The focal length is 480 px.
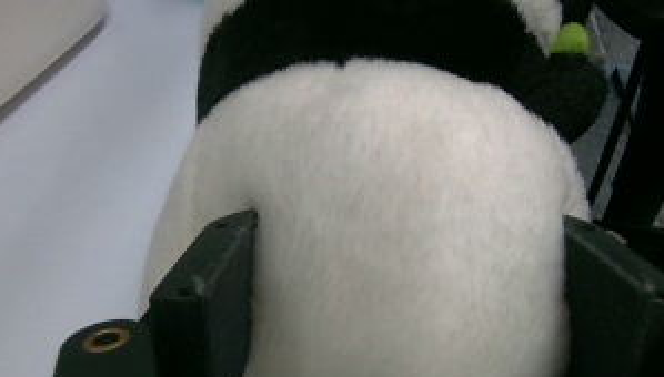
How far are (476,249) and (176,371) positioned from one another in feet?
0.17

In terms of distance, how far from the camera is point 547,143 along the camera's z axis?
9.5 centimetres

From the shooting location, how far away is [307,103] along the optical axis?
104 mm

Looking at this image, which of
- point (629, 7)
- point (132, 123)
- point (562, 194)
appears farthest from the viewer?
point (629, 7)

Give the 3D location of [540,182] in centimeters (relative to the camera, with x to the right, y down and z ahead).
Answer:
(4.0, -0.1, 8.9)

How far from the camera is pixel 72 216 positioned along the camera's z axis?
0.24 metres

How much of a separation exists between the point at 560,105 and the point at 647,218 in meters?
0.47

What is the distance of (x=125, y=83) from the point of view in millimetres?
301

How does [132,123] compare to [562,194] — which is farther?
[132,123]

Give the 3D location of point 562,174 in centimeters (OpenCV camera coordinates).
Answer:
(4.8, -0.3, 9.7)

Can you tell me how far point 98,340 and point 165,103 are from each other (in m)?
0.24

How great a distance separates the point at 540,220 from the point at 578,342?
0.02m

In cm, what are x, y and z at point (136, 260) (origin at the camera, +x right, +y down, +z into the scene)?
(-8.9, 3.3, 22.3)

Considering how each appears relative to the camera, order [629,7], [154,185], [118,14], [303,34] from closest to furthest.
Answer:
[303,34]
[154,185]
[629,7]
[118,14]

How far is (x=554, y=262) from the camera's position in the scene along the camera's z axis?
0.09 metres

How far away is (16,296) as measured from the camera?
210 mm

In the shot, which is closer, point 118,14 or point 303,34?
point 303,34

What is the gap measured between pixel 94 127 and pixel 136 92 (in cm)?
3.4

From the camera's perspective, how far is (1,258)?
222mm

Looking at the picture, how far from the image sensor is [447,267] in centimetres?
8.0

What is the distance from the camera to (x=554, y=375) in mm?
82

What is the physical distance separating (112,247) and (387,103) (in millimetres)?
182

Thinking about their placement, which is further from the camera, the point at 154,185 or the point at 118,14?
the point at 118,14
